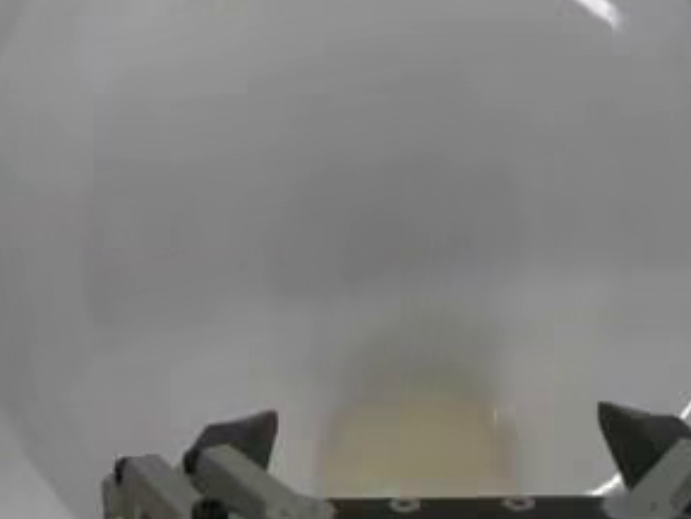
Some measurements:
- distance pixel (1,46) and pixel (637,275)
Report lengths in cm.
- Best guess: 26.4 centimeters.
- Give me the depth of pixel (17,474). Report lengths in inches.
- I'd estimate 12.7 inches.
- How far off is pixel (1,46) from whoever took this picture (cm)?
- 28.9 centimeters or so.
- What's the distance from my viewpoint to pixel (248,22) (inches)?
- 12.2 inches or so.
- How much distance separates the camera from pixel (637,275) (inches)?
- 13.0 inches from the camera.
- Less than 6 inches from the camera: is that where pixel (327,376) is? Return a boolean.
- false
